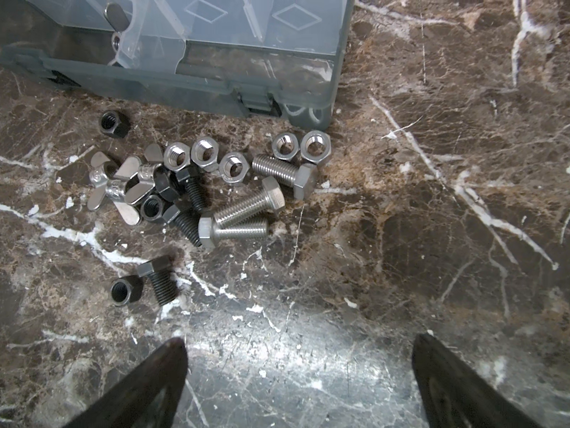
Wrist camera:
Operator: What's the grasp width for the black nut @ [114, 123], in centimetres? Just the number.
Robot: 2.6
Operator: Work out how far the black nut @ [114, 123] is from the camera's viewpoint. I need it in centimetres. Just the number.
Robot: 21.3
